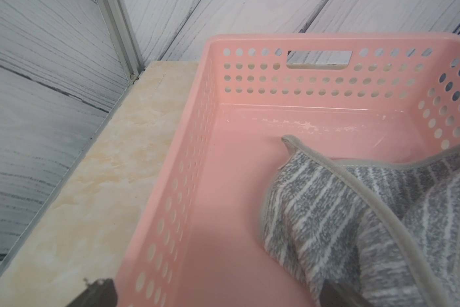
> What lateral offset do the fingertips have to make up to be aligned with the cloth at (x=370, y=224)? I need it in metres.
right: 0.108 metres
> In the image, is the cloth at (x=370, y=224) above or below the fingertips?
above
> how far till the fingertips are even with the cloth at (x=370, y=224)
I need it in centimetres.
4.9 centimetres
